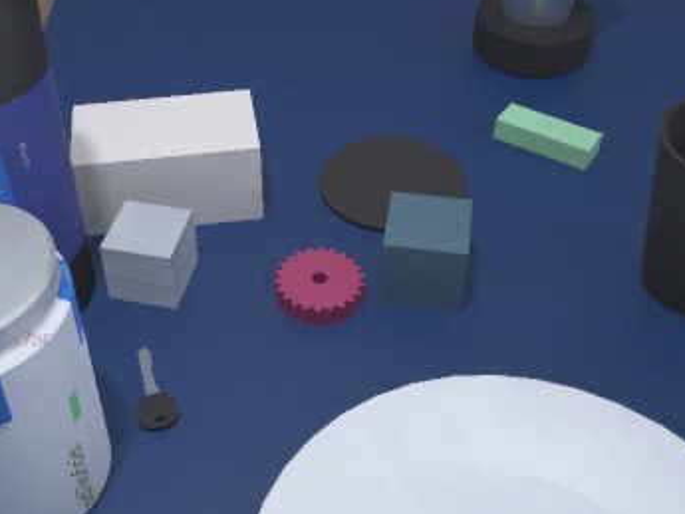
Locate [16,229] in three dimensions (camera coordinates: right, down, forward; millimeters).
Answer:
(-130, -11, 368)

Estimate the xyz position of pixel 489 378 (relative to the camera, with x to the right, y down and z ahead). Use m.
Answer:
(0.072, 0.059, 0.482)

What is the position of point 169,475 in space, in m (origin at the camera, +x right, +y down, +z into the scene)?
(-0.082, 0.104, 0.451)

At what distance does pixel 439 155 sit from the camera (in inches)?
24.73

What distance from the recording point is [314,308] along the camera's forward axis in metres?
0.514

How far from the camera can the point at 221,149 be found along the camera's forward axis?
54.6 cm

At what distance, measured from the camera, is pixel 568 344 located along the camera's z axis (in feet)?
1.702

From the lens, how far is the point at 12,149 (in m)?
0.428

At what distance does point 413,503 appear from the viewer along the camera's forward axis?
0.442 m

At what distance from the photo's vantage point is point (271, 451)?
1.520 feet

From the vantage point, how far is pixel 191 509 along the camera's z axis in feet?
1.440

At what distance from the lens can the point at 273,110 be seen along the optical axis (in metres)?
0.670
